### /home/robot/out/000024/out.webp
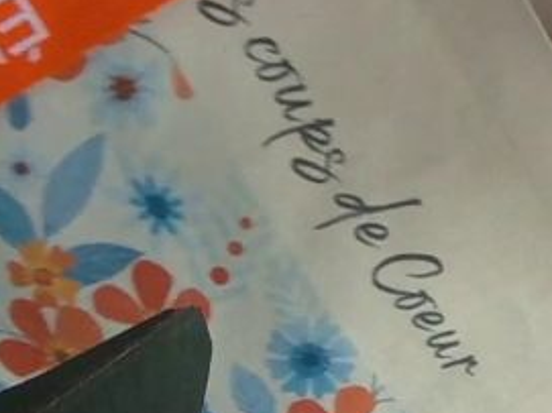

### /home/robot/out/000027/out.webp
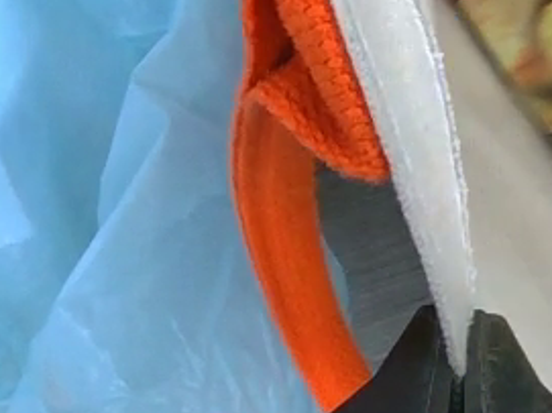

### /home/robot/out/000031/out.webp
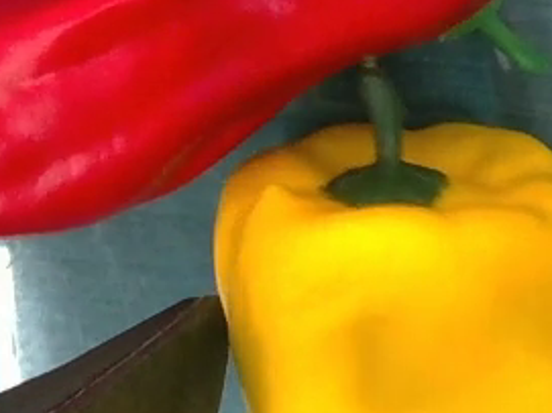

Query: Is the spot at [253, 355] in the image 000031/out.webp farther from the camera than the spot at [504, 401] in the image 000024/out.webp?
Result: no
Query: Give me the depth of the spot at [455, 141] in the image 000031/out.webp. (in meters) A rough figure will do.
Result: ~0.16 metres
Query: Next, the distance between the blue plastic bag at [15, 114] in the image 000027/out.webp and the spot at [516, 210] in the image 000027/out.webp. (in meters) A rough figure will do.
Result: ~0.15 metres
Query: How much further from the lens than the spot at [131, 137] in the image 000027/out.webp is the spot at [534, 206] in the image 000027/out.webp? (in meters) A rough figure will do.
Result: ~0.05 metres
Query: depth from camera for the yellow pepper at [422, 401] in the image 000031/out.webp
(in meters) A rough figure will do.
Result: ~0.13 metres
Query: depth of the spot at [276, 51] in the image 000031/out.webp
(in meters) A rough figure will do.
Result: ~0.13 metres
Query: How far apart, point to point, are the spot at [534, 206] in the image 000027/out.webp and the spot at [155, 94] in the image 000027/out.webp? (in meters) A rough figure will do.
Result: ~0.13 metres
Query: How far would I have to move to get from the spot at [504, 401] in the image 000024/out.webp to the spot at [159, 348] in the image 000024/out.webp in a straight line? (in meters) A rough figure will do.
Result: ~0.18 metres
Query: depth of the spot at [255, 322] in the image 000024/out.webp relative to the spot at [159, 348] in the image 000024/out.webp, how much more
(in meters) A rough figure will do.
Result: ~0.16 metres
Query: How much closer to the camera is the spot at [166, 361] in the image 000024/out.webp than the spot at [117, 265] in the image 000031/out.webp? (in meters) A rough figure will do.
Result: 0.07 metres
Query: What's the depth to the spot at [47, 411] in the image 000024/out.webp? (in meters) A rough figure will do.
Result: ~0.10 metres
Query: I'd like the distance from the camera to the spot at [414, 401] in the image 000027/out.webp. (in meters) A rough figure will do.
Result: ~0.10 metres
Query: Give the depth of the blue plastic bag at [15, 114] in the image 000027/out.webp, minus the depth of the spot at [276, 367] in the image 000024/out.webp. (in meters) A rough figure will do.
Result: -0.06 metres
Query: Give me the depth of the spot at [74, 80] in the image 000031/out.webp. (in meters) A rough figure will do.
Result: ~0.14 metres
